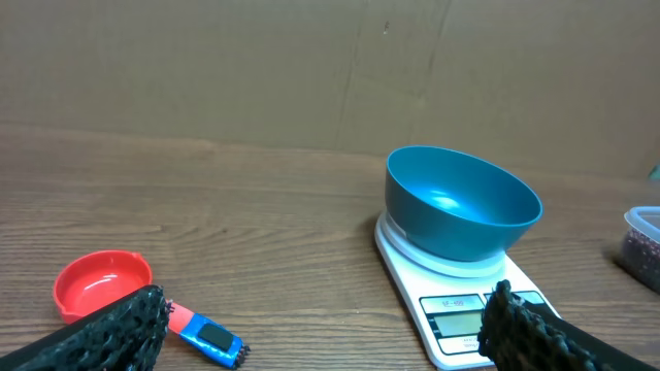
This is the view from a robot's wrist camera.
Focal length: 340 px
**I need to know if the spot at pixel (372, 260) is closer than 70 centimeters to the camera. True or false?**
true

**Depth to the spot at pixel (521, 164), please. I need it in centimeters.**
approx. 74.3 centimeters

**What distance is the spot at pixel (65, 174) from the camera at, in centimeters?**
approx. 42.2 centimeters

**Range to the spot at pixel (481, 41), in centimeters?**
approx. 59.2 centimeters

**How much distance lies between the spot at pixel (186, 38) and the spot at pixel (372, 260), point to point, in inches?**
approx. 16.8 inches

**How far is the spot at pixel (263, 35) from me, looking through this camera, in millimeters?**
approx. 523 millimeters

